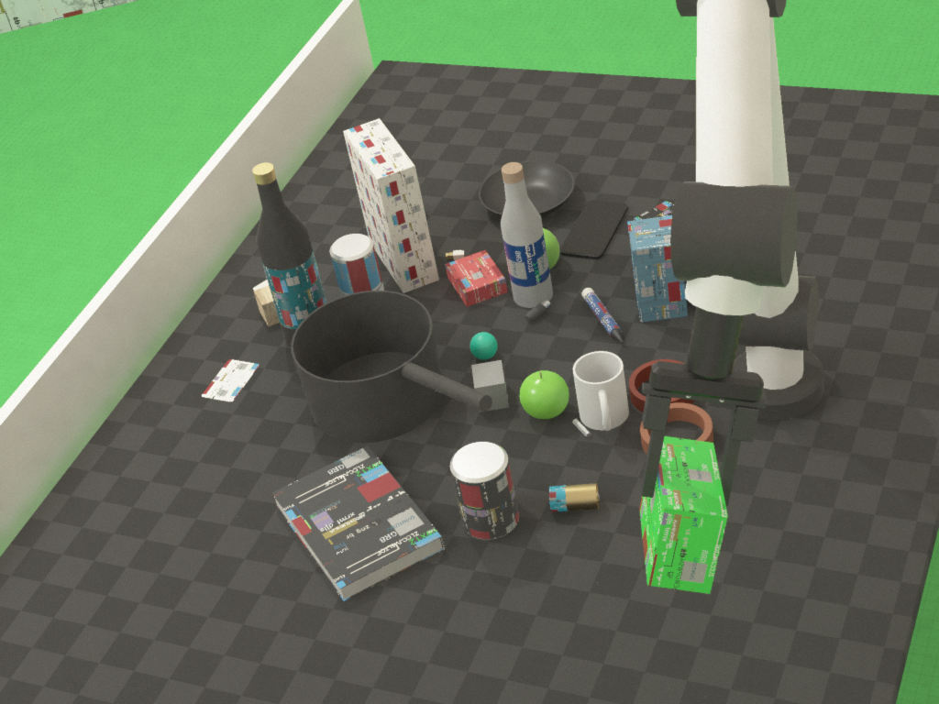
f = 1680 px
Operator: The bowl at x=540, y=186 or the can at x=484, y=490, which one's closer? Reply in plain English.
Robot: Comparing the can at x=484, y=490 with the bowl at x=540, y=186, the nearer to the camera is the can.
Operator: The battery at x=574, y=497: more than 4 feet from the lens or not? Return a boolean.
Robot: True
Operator: From this vantage point, how far off is the marker at x=602, y=313? Reply in plain English.
Robot: The camera is separated from the marker at x=602, y=313 by 8.0 feet.
Operator: the depth at the spot at pixel x=391, y=572? Reply in plain English.
Robot: The camera's distance to the spot at pixel x=391, y=572 comes out to 7.0 feet.
